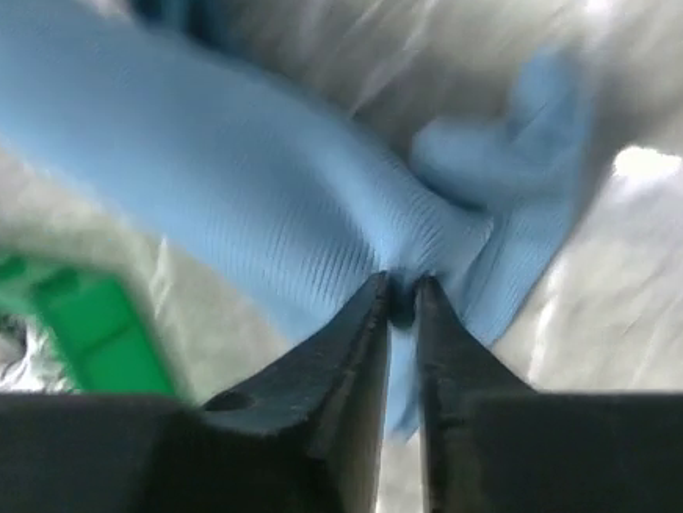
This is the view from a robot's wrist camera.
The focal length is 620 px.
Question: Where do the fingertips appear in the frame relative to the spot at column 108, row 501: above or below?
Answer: Above

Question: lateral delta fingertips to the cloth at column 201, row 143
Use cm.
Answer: Left by 6.2 cm

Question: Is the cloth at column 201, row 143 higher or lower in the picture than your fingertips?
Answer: Higher

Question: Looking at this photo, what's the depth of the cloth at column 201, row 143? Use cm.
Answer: About 18.3 cm

